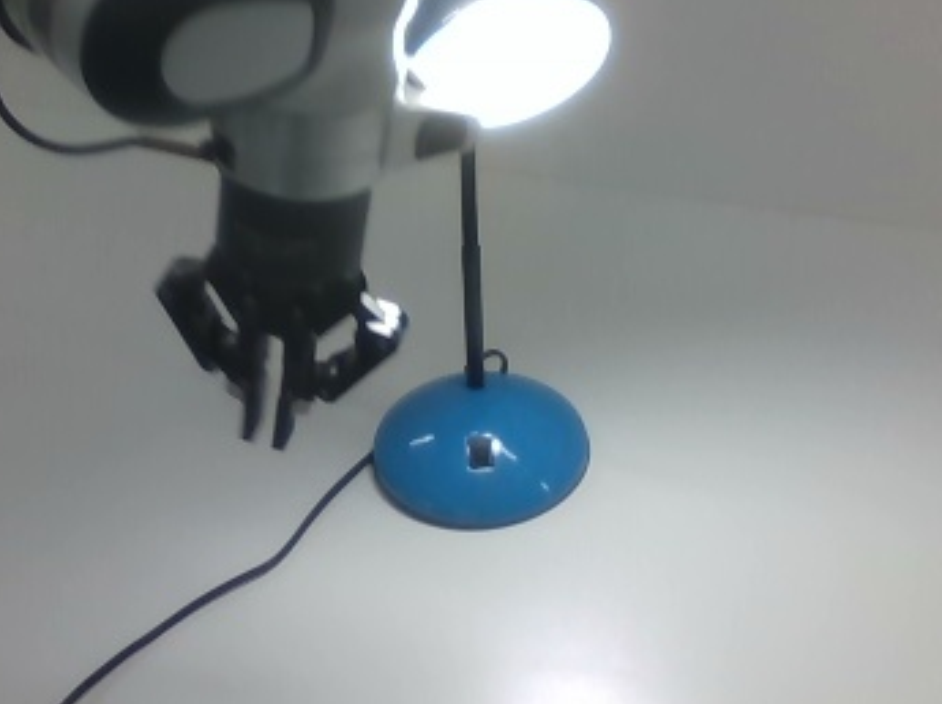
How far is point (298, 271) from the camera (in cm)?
79.3
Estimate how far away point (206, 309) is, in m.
0.867
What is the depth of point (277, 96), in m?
0.732
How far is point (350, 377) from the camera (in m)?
0.849
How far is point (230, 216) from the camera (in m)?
0.794
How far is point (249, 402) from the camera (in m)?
0.878
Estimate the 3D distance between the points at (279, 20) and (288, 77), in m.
0.030
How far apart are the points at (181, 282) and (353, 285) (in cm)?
9.3
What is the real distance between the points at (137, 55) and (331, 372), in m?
0.261
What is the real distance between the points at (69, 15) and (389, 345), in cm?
26.3
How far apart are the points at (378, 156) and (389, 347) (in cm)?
11.2
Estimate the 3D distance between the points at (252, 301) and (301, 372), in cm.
4.9
